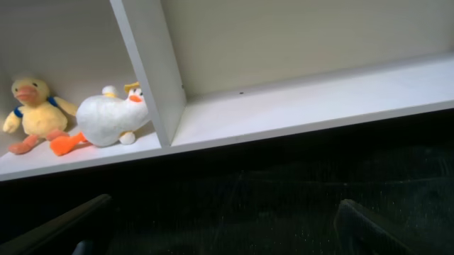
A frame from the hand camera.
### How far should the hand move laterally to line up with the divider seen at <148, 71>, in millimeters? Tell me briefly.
100 mm left, more or less.

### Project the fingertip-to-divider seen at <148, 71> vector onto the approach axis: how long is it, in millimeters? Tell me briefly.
Close to 212 mm.

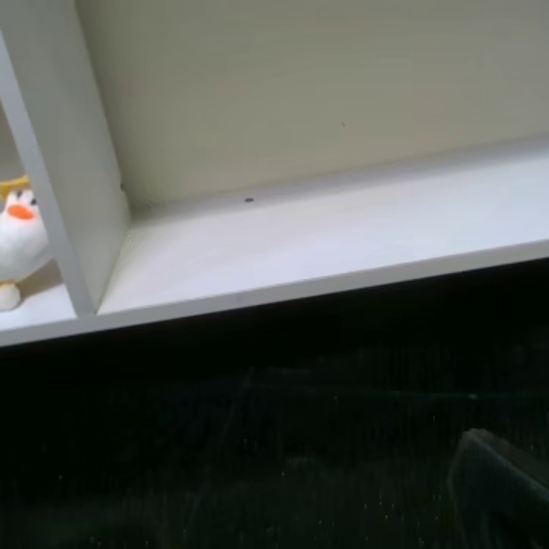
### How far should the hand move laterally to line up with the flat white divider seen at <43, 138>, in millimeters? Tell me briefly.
102 mm left, more or less.

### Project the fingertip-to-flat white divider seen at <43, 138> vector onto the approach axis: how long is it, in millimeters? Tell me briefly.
Close to 211 mm.

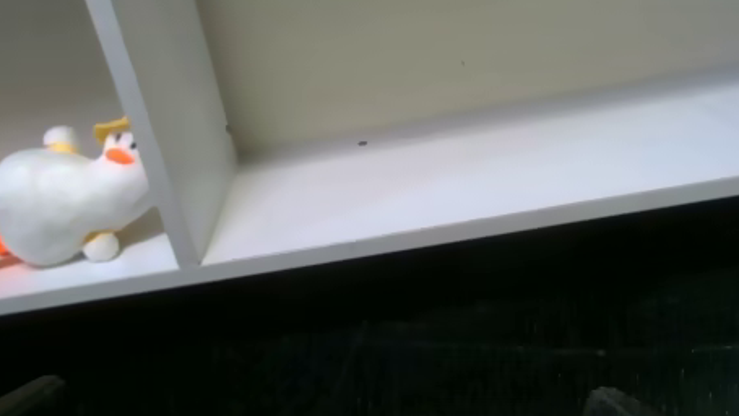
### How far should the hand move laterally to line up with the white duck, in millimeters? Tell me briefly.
168 mm left, more or less.

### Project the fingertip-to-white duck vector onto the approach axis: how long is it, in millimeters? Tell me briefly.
Close to 210 mm.

